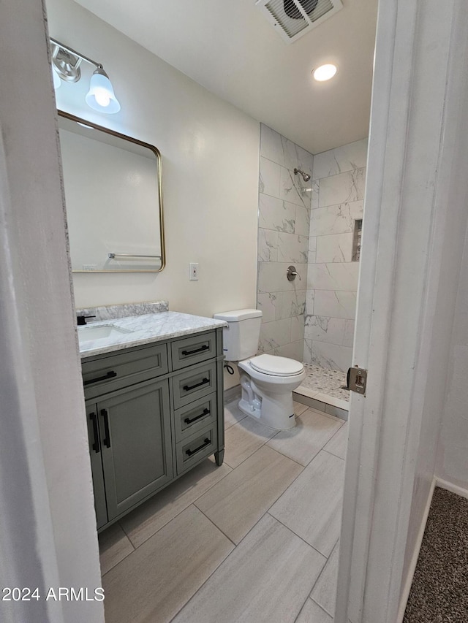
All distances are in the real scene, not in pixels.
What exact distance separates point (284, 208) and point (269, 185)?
297mm

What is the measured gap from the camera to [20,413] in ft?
0.89

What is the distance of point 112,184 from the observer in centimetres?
147

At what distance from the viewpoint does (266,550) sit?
111 centimetres

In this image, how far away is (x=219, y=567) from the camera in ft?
3.45

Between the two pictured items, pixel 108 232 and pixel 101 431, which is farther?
pixel 108 232

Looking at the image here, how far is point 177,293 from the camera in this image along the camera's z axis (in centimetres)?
182

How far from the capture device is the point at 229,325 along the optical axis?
2012 millimetres

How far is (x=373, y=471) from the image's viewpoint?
64cm

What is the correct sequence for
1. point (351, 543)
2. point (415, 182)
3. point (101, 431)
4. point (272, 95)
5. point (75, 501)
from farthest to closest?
point (272, 95) → point (101, 431) → point (351, 543) → point (415, 182) → point (75, 501)

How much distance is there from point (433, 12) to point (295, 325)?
102 inches

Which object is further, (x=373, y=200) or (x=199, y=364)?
(x=199, y=364)

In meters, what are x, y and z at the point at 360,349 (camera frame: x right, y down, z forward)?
(0.30, 0.09, 0.62)

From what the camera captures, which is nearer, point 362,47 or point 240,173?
point 362,47

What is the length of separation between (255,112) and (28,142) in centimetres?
232

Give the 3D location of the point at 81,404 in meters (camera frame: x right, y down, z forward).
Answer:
(-0.20, 0.12, 0.34)

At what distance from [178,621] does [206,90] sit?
9.04 feet

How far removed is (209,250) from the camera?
1.98 metres

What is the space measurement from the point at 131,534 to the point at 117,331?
939 millimetres

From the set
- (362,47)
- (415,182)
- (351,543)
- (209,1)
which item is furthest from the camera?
(362,47)

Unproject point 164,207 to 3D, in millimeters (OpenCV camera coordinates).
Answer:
(-451, -671, 1688)

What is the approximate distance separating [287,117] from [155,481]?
2.70 meters

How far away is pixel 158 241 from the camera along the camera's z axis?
167 centimetres
